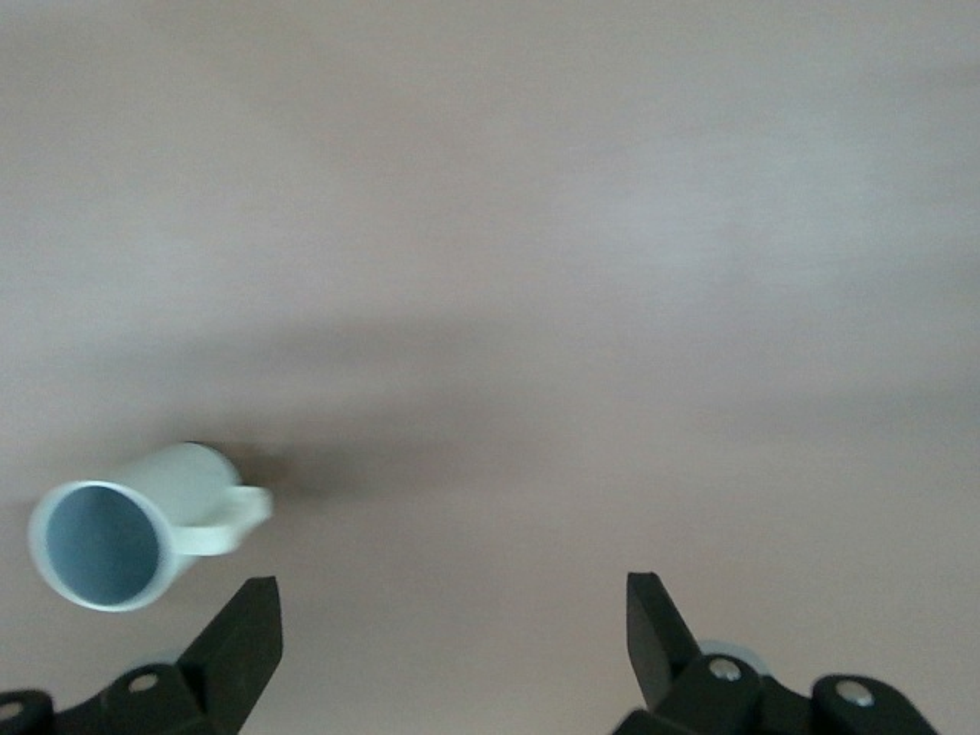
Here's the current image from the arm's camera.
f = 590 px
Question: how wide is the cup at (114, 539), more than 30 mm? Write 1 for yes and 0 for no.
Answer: 1

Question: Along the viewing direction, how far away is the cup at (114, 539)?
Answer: 39.1 cm

